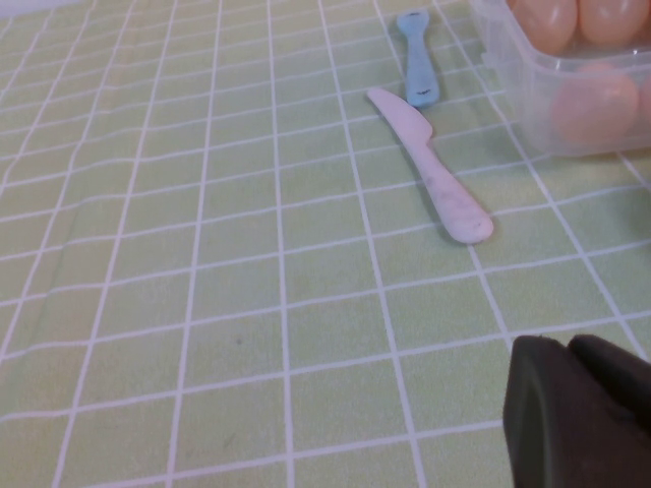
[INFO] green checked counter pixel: (204, 306)
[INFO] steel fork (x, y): can't see any steel fork
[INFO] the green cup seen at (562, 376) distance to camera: not visible
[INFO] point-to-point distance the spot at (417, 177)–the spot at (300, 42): 0.239 m
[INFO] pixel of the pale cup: not found
